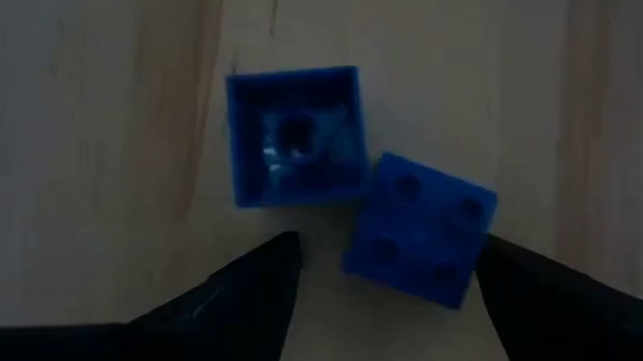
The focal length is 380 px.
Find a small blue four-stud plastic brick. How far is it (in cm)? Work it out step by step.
Location: (425, 217)
Edges: (362, 210), (478, 252)
Apparent size = √((478 - 362)² + (252 - 210)²) = 123 px
Real size ≈ 3.0 cm
Depth = focal length · real size / apparent size = 380 · 3.0 / 123 = 9.3 cm
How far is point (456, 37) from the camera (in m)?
0.117
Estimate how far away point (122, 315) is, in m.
0.108
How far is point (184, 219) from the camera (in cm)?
11.1
